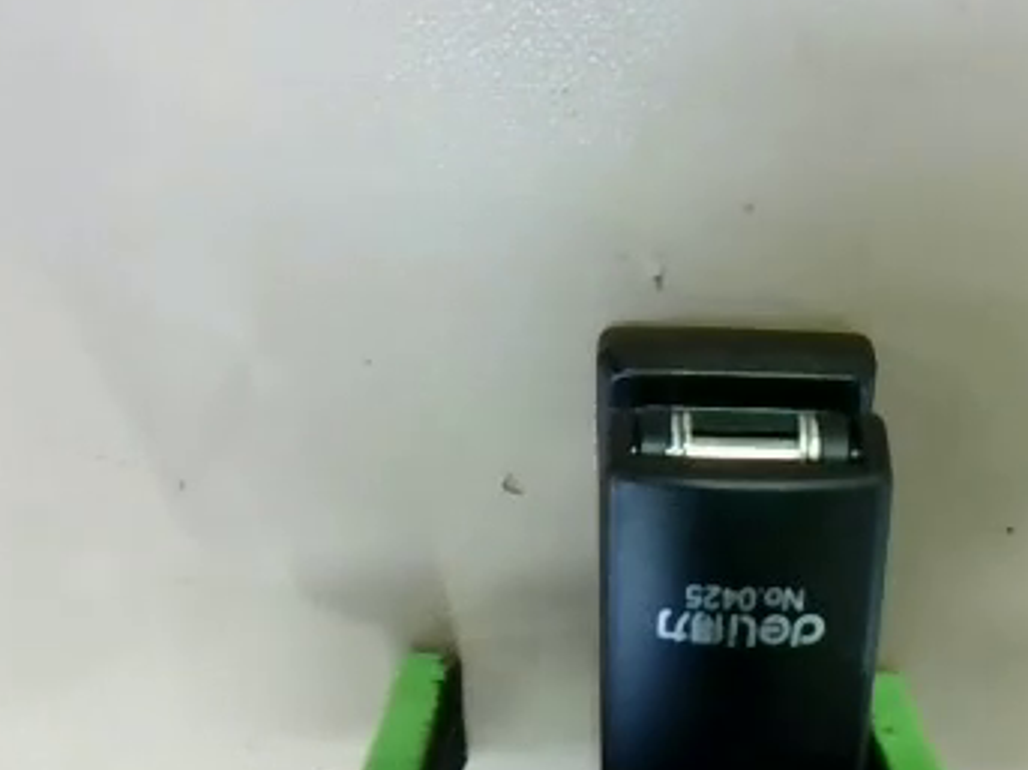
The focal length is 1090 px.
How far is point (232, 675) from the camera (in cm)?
14.7
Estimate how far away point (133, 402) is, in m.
0.13
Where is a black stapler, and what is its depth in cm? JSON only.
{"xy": [732, 690], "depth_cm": 10.7}
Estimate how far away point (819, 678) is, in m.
0.11
